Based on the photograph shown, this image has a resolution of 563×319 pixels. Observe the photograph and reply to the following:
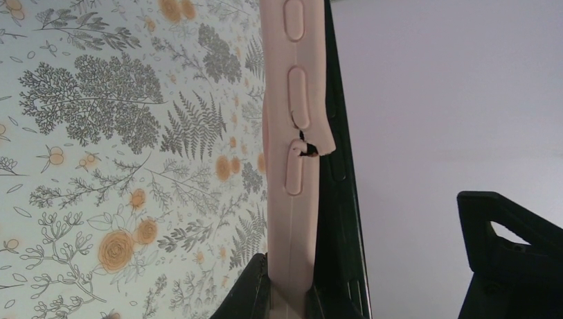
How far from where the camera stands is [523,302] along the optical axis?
5.78 inches

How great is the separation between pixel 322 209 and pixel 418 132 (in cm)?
70.9

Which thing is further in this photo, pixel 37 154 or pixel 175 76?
pixel 175 76

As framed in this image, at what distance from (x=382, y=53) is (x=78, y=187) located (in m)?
0.671

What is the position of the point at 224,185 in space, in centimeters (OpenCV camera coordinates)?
(-9.3, 4.2, 48.5)

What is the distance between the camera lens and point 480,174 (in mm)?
671

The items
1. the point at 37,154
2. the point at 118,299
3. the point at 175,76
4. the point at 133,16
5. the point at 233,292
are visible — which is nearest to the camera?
the point at 233,292

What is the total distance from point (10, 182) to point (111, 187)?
8.4cm

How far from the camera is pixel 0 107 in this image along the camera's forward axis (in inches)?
8.52

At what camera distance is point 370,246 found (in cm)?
77.6

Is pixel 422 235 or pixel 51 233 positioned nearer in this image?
pixel 51 233

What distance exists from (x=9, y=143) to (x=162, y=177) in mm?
155

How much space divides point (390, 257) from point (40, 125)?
758 millimetres

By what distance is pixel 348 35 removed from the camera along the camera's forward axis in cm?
72.9

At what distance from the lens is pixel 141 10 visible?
1.140ft

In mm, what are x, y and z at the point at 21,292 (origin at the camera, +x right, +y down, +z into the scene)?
(-193, 99, 221)

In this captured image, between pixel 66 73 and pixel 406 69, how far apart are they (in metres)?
0.663

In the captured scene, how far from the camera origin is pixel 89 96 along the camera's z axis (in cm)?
28.0

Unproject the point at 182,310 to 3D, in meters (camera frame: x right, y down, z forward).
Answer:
(-0.125, 0.190, 0.375)

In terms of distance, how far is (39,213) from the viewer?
0.235 m

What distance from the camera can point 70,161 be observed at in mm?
260

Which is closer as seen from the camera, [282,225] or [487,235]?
[282,225]

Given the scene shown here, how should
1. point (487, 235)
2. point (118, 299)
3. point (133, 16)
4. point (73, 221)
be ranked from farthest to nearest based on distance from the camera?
point (133, 16), point (118, 299), point (73, 221), point (487, 235)
